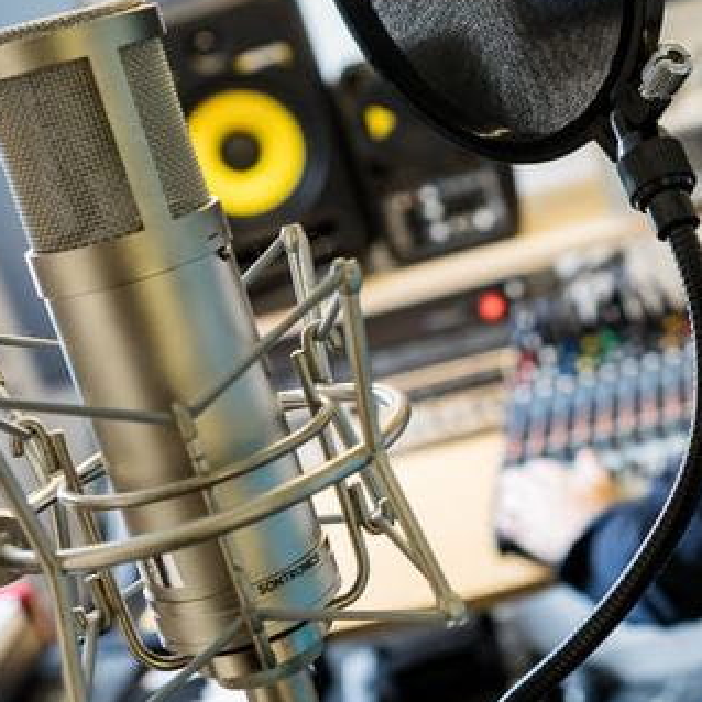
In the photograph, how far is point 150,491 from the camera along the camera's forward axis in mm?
458

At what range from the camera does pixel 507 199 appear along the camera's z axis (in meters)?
2.22

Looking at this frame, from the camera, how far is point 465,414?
2019mm

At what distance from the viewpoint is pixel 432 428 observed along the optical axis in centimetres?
202

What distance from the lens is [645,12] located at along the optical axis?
0.47 metres

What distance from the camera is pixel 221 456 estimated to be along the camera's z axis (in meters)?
0.48

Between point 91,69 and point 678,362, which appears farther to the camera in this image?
point 678,362

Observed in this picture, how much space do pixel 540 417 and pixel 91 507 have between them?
4.74ft

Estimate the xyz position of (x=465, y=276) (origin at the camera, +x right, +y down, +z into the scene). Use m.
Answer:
(0.15, -0.10, 2.16)

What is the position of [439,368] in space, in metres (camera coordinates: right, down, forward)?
(0.11, 0.02, 2.16)

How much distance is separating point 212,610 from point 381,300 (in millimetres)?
1677

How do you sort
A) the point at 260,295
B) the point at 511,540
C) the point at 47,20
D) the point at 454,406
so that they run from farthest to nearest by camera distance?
the point at 454,406
the point at 511,540
the point at 260,295
the point at 47,20

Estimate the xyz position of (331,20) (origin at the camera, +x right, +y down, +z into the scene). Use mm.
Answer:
(-29, -483, 2455)

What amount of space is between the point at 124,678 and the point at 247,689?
1209 mm

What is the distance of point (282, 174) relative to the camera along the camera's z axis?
2.17m

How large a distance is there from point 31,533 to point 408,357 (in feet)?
5.70

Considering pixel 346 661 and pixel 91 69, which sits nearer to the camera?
pixel 91 69

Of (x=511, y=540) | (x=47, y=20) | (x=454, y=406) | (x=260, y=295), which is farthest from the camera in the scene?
(x=454, y=406)

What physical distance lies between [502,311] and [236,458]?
5.59ft

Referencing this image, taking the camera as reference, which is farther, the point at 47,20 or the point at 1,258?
the point at 1,258

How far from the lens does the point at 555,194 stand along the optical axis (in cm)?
245

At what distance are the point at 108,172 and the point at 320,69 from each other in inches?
69.4

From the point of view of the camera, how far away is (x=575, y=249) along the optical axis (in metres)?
2.14
